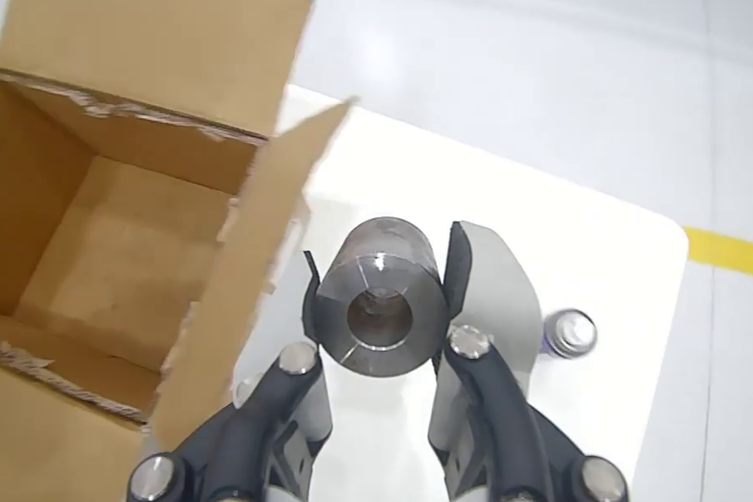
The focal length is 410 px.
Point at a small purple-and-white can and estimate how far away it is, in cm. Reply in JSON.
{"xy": [567, 334], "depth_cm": 33.7}
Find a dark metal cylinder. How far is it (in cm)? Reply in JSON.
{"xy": [377, 297], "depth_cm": 10.5}
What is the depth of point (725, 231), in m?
1.088
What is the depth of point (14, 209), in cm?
42.5
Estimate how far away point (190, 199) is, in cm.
47.8
